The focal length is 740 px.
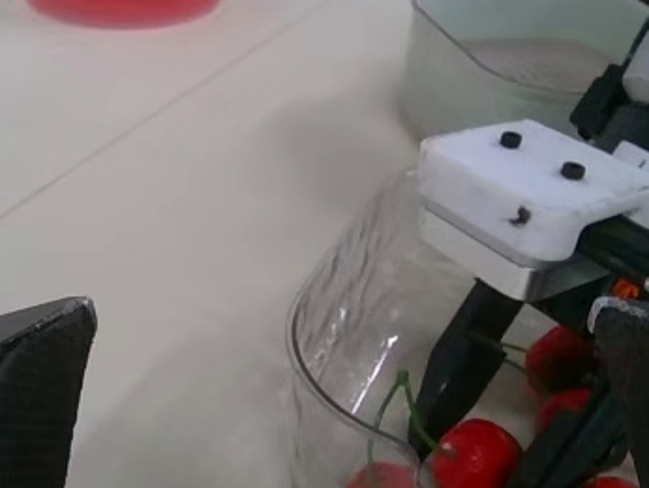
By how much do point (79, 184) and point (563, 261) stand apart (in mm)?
285

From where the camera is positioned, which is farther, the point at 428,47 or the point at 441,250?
the point at 428,47

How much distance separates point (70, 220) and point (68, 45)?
0.743 ft

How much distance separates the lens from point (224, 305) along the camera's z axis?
0.321m

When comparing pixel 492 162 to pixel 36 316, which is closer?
pixel 36 316

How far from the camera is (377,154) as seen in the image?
0.447 m

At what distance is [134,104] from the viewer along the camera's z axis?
46.8cm

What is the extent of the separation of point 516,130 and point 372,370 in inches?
5.35

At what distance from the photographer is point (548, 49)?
0.508 m

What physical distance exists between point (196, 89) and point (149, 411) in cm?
28.1

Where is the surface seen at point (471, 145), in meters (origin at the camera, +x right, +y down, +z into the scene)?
(0.036, -0.024, 0.182)

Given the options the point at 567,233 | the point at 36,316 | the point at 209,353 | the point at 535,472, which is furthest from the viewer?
the point at 209,353

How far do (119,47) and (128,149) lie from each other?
15.4 centimetres

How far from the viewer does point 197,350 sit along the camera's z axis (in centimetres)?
29.7

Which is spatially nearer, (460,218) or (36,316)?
(36,316)

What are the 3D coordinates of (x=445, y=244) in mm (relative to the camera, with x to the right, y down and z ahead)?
(30, 0, 188)

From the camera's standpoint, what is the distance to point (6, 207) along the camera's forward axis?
365 mm

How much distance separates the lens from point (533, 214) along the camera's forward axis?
16.6cm

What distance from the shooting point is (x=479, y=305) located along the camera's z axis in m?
0.254

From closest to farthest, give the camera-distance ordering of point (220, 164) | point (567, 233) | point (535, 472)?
1. point (567, 233)
2. point (535, 472)
3. point (220, 164)

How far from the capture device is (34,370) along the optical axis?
76 mm

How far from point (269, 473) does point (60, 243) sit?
0.532ft

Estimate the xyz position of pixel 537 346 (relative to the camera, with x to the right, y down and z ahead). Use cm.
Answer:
(8.4, 4.1, 29.6)
